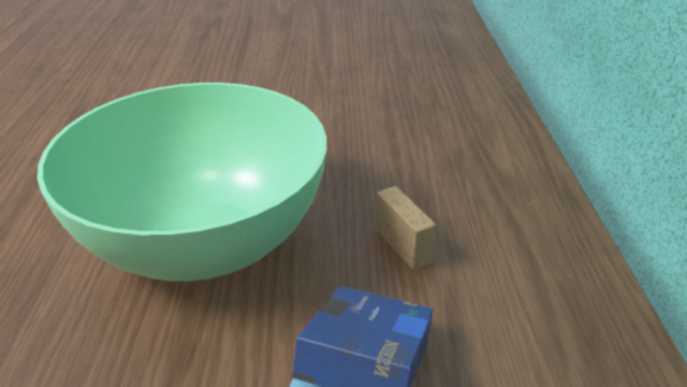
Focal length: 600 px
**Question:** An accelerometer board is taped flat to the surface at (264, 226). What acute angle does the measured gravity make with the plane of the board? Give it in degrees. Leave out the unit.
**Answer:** 8

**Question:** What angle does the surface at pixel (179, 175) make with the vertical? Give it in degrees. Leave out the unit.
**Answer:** 49

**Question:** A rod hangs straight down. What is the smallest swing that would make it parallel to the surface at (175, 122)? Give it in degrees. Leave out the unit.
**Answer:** 18

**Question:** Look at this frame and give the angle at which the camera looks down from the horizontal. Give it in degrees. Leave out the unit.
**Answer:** 36

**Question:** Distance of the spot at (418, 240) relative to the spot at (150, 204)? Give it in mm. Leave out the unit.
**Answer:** 219

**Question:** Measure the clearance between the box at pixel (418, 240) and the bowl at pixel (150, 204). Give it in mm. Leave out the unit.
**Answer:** 47

